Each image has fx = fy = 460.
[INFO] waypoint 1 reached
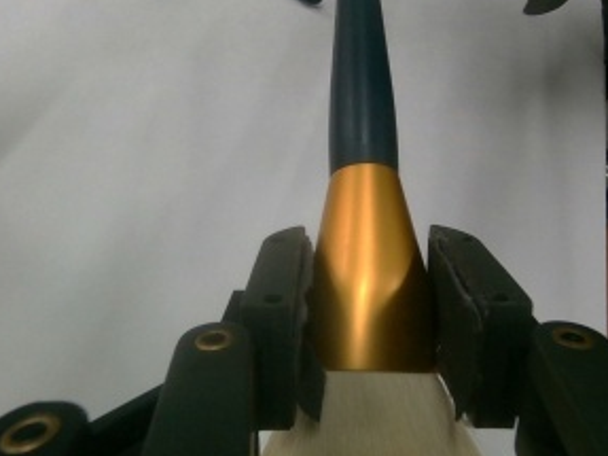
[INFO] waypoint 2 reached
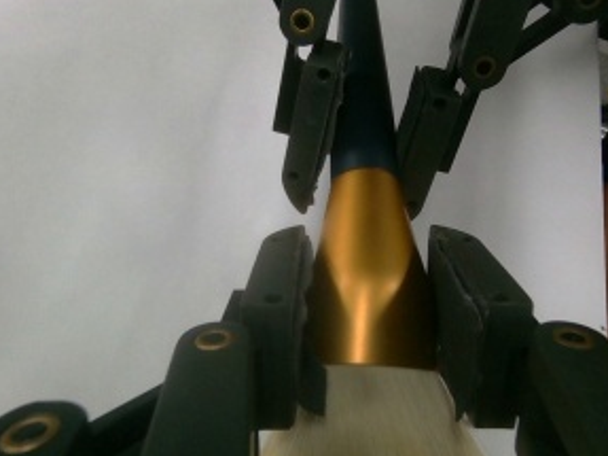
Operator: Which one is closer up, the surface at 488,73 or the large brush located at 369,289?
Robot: the large brush located at 369,289
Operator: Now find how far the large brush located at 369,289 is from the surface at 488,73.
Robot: around 6.1 centimeters
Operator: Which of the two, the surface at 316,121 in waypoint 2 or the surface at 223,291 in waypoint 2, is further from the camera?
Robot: the surface at 223,291 in waypoint 2
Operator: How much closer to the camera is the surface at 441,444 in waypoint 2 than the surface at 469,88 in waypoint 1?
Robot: 22.1 centimeters
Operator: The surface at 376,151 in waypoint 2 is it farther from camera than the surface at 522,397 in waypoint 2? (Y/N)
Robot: Y
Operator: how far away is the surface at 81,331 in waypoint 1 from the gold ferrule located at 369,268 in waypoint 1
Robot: around 13.7 centimeters
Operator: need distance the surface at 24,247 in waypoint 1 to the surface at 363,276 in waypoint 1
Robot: around 16.2 centimeters
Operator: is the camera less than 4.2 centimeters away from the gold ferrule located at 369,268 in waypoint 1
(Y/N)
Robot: N
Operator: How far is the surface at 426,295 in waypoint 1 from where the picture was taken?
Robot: around 8.4 centimeters
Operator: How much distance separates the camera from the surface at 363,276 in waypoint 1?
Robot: around 8.0 centimeters
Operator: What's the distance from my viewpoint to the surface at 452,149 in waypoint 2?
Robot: around 11.5 centimeters
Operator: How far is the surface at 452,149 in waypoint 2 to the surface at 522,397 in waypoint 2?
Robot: around 6.5 centimeters
